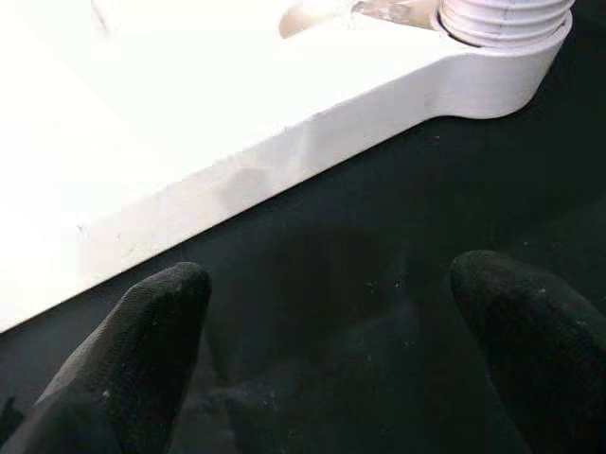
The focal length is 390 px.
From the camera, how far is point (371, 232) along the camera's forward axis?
0.565ft

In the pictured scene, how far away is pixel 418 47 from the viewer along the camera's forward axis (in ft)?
0.561

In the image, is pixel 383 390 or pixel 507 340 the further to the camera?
pixel 383 390

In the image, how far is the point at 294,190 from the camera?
0.619ft

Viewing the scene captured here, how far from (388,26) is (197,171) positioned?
116 millimetres

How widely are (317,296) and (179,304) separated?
85 millimetres

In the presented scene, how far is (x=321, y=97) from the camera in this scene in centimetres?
15.8

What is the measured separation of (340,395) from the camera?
13.7 cm

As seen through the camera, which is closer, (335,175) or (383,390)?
(383,390)

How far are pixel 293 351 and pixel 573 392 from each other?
101 mm

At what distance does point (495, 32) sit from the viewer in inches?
6.55

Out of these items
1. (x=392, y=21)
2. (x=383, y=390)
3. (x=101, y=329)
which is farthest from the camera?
(x=392, y=21)

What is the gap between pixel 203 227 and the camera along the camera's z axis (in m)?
0.167

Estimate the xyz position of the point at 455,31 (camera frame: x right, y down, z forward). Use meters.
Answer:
(0.065, -0.087, 0.169)

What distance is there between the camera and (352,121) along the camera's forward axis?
16.8 cm

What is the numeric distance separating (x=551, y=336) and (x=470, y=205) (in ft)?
0.390

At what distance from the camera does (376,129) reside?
180 millimetres

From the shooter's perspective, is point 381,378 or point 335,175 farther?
point 335,175

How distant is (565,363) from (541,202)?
0.432 ft

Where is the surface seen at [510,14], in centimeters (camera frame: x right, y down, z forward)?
(8.4, -8.9, 15.9)

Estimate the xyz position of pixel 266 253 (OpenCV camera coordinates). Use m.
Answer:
(-0.019, 0.011, 0.171)

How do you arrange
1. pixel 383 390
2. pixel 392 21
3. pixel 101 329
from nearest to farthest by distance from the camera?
pixel 101 329 < pixel 383 390 < pixel 392 21

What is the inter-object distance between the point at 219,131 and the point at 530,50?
0.459ft
